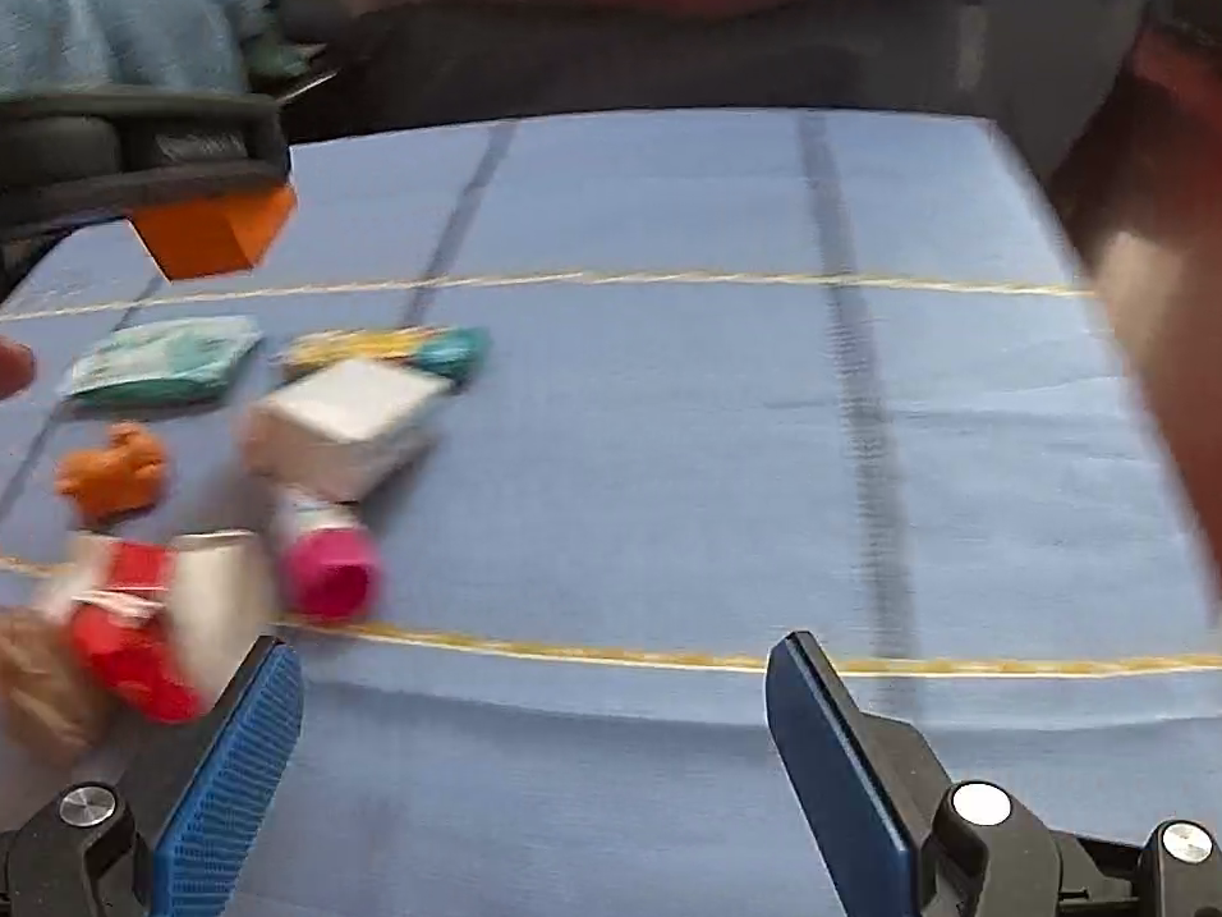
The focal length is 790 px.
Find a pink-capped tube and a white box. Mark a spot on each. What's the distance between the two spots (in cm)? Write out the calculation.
Pink-capped tube: at (325, 559), depth: about 20.1 cm
White box: at (350, 425), depth: about 21.7 cm
Difference across the image: about 3.6 cm
Depth difference = 21.7 - 20.1 = 1.6 cm
Distance = sqrt(difference across the image^2 + depth difference^2) = sqrt(3.6^2 + 1.6^2) = 3.9 cm
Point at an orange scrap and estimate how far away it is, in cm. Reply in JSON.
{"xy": [114, 472], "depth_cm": 25.1}
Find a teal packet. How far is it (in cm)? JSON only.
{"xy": [165, 361], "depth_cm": 29.6}
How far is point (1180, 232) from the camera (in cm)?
99.1
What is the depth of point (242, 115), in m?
0.136
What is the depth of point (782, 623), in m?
0.188
